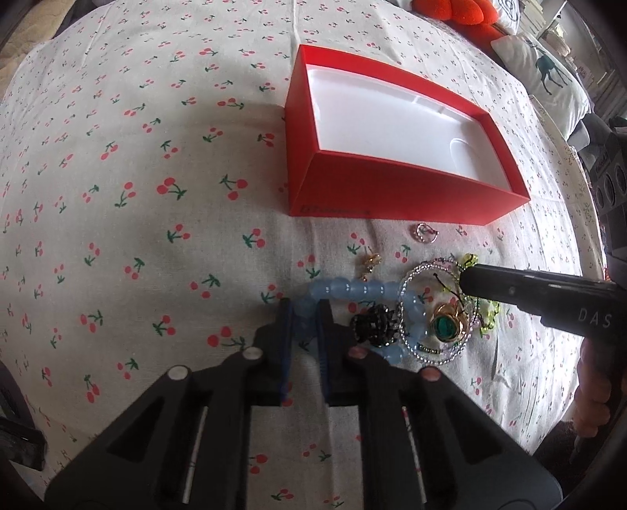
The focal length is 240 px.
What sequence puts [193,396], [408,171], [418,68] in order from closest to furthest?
[193,396]
[408,171]
[418,68]

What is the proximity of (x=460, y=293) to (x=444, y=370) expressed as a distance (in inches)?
2.18

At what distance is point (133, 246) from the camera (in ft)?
0.341

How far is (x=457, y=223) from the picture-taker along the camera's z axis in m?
0.164

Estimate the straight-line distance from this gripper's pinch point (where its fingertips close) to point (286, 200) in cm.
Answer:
6.2

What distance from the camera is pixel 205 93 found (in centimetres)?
14.3

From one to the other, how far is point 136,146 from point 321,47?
0.432ft

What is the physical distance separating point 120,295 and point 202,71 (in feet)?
0.591

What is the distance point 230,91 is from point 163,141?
6.4 cm

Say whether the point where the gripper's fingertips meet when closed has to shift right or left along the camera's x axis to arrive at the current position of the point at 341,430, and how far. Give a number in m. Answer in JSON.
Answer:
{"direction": "right", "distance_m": 0.020}

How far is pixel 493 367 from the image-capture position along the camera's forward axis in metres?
0.126

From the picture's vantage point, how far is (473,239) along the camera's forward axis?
16.1cm

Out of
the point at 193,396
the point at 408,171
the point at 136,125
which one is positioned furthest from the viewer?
the point at 136,125

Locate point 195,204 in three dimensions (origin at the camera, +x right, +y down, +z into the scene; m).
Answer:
(-0.057, -0.023, 0.118)

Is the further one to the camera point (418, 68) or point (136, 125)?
point (418, 68)

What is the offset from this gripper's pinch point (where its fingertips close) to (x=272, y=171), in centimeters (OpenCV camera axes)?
(-1.7, -7.9, 0.6)

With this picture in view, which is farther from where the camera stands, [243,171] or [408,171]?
[243,171]

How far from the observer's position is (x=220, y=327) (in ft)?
0.347

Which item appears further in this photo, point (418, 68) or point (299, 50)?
point (418, 68)

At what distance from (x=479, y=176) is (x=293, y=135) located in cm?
14.1

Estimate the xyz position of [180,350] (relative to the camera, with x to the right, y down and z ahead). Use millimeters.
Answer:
(-59, 50, 98)

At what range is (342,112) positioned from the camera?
120 millimetres

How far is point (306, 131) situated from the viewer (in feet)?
0.311

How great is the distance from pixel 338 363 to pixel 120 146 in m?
0.177

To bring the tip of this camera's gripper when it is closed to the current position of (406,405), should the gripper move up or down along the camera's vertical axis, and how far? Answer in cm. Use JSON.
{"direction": "down", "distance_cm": 1.9}

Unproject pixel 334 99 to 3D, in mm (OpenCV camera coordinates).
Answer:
(18, -87, 122)

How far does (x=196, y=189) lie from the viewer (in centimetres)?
12.0
